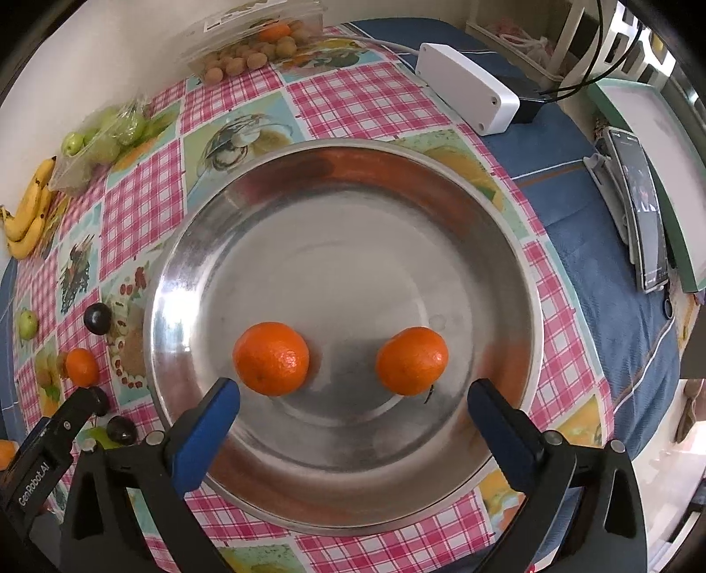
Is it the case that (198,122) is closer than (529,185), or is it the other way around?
(529,185)

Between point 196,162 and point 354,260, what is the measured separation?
0.180 m

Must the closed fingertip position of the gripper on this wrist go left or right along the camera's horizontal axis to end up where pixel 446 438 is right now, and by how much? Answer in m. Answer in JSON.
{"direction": "right", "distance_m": 0.054}

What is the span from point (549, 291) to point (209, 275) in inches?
9.30

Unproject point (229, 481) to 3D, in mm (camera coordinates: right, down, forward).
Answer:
(-69, 101, 117)

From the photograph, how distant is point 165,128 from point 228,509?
38.8 centimetres

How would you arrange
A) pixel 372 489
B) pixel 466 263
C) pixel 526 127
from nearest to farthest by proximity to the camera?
pixel 372 489
pixel 466 263
pixel 526 127

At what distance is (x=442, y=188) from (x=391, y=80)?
0.549ft

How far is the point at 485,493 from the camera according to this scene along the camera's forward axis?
126mm

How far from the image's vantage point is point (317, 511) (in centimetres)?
11.4

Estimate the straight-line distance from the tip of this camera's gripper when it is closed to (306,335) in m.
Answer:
0.045

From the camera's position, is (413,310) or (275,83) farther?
(275,83)

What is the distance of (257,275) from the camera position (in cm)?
16.8

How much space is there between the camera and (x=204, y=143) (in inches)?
7.85

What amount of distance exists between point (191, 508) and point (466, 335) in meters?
0.236

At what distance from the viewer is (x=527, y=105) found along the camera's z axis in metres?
0.162

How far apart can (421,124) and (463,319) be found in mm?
168

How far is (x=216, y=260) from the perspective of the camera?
0.542 feet

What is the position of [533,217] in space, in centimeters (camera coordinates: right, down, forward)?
(14.0, -6.6, 16.7)

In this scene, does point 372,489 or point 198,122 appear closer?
point 372,489

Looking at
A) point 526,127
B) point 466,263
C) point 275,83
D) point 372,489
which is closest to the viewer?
point 372,489

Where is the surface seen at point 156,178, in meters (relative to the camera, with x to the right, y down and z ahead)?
(-0.195, -0.124, 0.197)

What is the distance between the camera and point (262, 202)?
167mm

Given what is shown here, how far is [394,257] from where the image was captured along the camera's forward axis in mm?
165

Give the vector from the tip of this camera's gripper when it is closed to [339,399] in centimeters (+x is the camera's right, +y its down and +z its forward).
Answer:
(-0.8, 2.0, 2.0)

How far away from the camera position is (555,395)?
0.455ft

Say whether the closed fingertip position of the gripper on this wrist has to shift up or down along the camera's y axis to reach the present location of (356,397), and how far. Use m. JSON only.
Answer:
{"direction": "down", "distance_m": 0.019}
